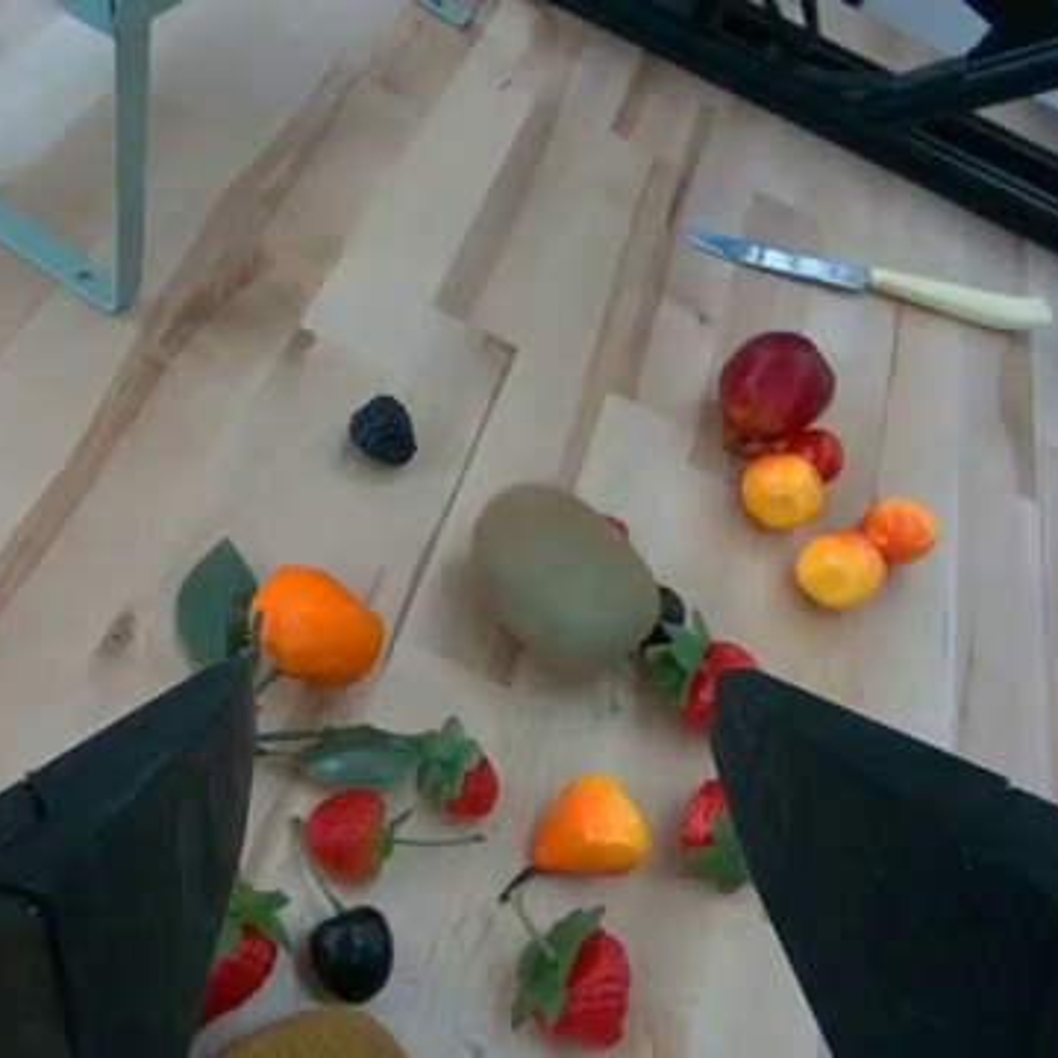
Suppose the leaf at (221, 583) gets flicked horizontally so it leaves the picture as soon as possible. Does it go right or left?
Left
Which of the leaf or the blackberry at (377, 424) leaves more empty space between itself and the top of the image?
The leaf
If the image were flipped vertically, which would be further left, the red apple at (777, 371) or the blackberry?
The blackberry
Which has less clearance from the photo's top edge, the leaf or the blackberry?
The blackberry
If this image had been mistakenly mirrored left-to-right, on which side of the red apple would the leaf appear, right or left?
Right
